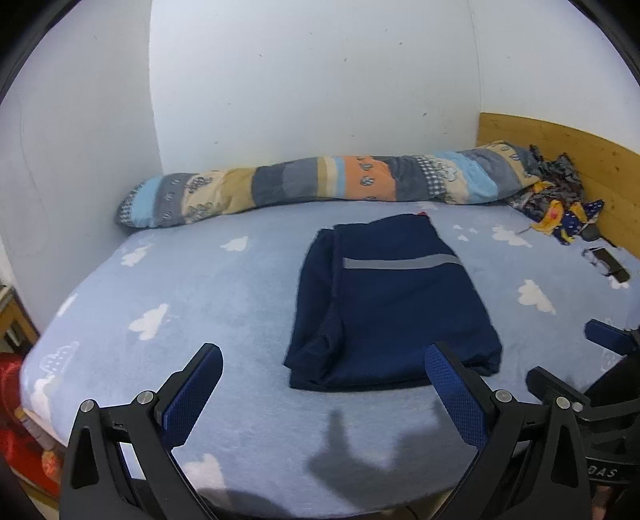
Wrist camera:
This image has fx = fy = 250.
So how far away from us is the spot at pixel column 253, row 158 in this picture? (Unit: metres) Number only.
1.228

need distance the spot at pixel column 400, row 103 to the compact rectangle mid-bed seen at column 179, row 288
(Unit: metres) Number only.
1.345

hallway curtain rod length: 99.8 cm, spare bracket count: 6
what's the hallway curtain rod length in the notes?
The hallway curtain rod is listed as 99.8 cm long.

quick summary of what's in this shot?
A gripper's black jaws reach toward a bed with a pale blue cloud-patterned sheet, a folded navy cloth with a grey stripe, a long patchwork bolster and some small items near the headboard.

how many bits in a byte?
Eight bits

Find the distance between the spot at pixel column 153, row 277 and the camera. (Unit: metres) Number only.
0.544

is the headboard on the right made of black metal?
No, the headboard is light, yellowish-brown and looks like wood.

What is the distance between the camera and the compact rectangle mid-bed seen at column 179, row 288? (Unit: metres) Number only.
0.491

